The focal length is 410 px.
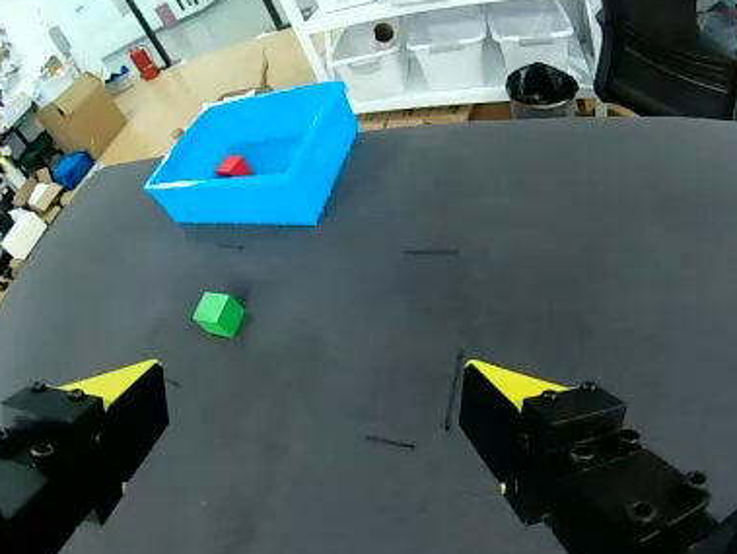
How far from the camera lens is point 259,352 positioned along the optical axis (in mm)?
340

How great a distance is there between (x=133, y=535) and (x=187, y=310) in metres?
0.238

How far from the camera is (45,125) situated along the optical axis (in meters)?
2.514

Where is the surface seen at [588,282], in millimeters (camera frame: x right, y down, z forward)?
(166, 9, 279)

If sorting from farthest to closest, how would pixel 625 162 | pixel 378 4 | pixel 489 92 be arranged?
1. pixel 489 92
2. pixel 378 4
3. pixel 625 162

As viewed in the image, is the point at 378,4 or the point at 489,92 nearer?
the point at 378,4

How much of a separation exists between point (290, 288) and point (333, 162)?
147 mm

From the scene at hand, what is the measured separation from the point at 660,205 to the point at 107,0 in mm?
4602

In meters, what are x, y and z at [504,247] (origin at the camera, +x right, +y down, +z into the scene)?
(0.111, -0.022, 0.324)

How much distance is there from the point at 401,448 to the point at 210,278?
26.7 cm

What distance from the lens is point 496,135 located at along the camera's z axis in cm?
40.3

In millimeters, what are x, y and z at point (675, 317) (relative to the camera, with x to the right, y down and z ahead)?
(222, 37, 236)

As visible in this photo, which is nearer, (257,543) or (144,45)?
(257,543)

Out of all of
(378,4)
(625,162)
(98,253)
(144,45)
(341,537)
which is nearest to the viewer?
(341,537)

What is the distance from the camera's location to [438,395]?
10.74 inches

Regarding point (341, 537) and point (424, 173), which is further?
point (424, 173)

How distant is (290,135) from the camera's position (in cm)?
51.5

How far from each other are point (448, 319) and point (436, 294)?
0.98 inches

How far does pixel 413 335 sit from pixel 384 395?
0.051 metres

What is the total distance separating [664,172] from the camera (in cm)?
30.3

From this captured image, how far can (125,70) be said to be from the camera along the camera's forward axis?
11.077 feet

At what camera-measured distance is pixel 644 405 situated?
21.5cm

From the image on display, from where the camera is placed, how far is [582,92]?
1222mm
